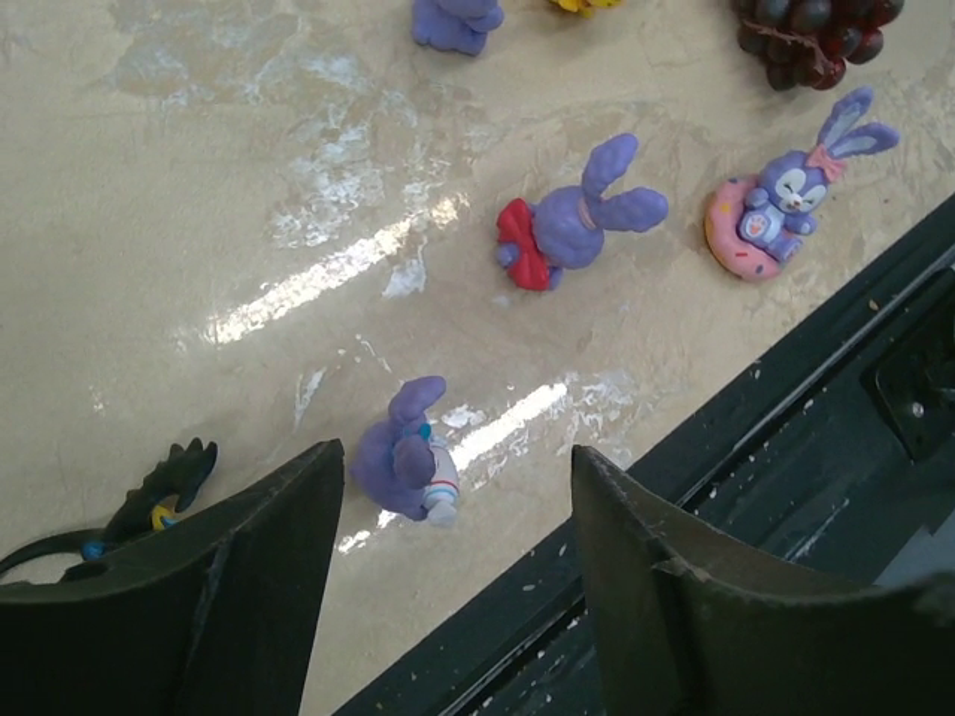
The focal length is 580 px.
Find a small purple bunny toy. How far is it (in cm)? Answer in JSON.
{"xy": [458, 26], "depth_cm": 26.6}
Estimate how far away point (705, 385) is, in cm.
32.6
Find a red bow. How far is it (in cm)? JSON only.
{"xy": [528, 272], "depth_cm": 26.9}
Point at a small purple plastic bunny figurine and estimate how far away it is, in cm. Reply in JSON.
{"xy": [396, 466], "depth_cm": 18.3}
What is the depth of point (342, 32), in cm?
27.0
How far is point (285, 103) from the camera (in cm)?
25.8
